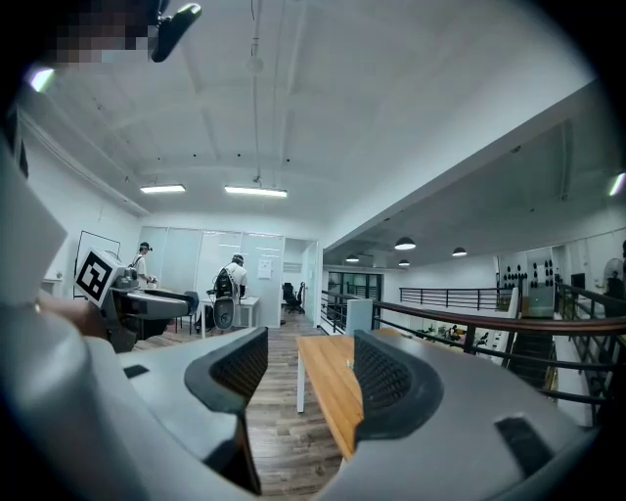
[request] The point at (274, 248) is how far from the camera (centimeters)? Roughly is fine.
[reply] roughly 365 centimeters
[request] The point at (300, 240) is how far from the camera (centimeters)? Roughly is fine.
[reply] roughly 406 centimeters
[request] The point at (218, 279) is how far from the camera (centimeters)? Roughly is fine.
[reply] roughly 194 centimeters
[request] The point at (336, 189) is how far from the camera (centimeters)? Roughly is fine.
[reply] roughly 331 centimeters
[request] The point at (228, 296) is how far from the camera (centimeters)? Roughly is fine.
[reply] roughly 195 centimeters
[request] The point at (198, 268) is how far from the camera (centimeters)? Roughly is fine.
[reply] roughly 313 centimeters
